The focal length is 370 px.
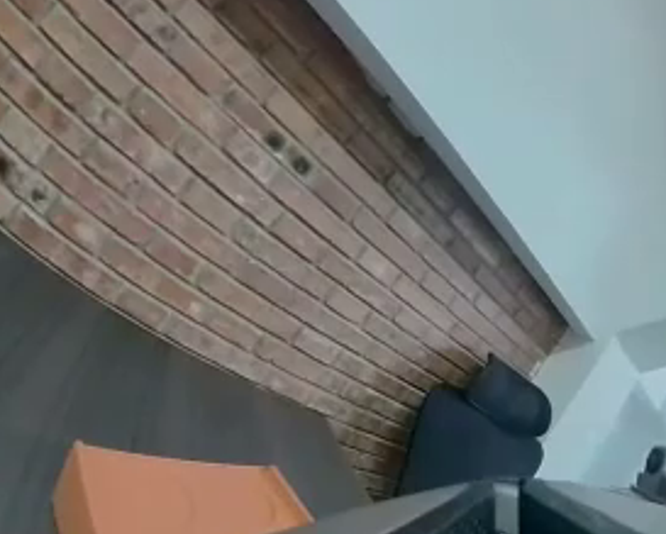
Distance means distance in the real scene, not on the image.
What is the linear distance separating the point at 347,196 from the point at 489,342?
0.626 m

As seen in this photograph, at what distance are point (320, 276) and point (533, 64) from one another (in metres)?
0.695

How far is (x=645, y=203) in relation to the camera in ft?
3.171

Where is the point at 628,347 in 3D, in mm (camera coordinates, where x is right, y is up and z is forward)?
(1059, -293, 1029)

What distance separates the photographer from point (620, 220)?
943 millimetres

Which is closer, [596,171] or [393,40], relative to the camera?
[393,40]

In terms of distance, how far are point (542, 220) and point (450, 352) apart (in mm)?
462

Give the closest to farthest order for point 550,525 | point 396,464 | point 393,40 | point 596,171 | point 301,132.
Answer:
point 550,525 → point 393,40 → point 301,132 → point 596,171 → point 396,464

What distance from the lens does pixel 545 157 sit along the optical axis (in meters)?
0.800

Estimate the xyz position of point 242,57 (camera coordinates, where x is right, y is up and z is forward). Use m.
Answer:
(-0.190, 0.387, 0.701)

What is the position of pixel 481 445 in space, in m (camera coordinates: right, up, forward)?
(0.384, -0.505, 0.901)

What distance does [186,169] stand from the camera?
727 millimetres

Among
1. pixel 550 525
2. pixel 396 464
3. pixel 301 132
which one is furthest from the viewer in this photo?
pixel 396 464

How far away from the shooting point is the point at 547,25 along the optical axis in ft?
2.328

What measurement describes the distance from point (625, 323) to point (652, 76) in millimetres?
886

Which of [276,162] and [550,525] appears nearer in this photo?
[550,525]

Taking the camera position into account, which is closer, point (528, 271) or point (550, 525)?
point (550, 525)

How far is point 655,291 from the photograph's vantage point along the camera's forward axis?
935 millimetres

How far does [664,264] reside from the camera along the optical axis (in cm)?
95.2

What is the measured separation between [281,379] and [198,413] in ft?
0.899

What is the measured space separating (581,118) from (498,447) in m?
0.988

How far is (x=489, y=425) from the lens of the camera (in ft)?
3.024

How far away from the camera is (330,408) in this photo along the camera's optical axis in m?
0.930
